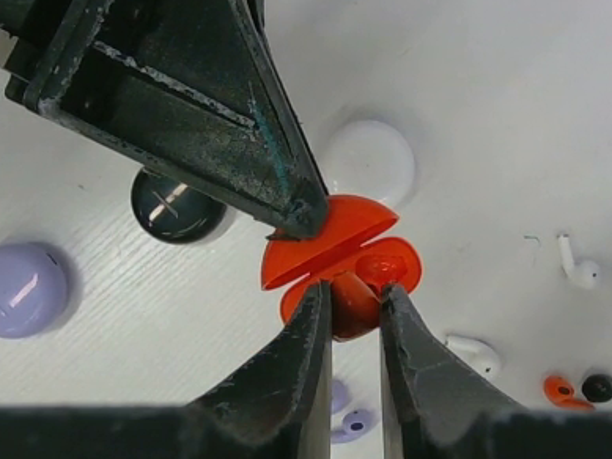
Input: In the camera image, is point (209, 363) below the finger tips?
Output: Yes.
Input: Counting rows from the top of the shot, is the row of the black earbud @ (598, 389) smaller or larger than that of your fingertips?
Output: Larger.
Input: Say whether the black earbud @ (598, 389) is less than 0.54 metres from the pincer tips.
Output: Yes.
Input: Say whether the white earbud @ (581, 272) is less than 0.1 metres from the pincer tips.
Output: No.
